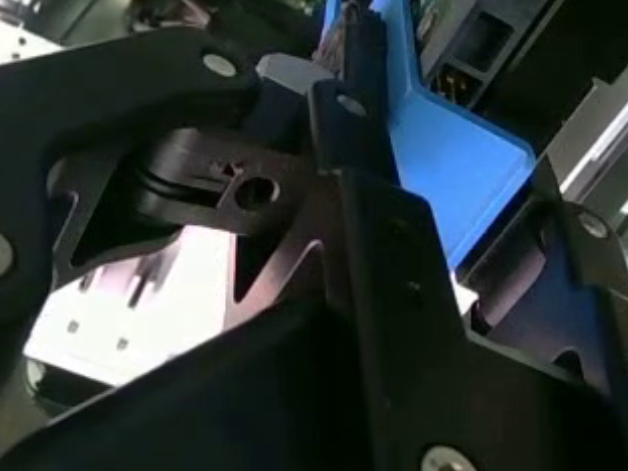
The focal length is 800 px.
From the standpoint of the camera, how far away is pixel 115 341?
65.0 centimetres

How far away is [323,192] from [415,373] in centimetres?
3.0

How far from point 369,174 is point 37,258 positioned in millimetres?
40

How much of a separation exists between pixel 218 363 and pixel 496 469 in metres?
0.03

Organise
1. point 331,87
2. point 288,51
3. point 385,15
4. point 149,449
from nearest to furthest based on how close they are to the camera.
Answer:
point 149,449, point 331,87, point 385,15, point 288,51

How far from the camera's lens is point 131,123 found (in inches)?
3.64

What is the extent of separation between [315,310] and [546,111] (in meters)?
0.07

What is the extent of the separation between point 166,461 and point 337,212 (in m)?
0.04

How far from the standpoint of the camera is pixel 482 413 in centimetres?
7.6

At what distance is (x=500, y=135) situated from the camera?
0.406 feet

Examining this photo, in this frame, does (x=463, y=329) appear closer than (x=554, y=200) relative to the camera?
Yes

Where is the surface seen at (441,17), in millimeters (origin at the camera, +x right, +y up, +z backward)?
(22, 38, -136)

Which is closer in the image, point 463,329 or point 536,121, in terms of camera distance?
point 463,329

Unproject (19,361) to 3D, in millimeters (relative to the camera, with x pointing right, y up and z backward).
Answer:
(-26, -11, -74)

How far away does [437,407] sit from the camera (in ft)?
0.24

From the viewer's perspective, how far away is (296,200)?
0.367 feet

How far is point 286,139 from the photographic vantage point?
0.362ft

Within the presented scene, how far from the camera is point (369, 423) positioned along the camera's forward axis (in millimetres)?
68

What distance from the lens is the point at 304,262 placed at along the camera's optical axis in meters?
0.10

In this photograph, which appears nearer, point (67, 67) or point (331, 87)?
point (67, 67)

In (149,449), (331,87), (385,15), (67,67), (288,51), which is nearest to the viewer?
(149,449)

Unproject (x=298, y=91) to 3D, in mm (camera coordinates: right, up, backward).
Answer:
(-2, 22, -119)
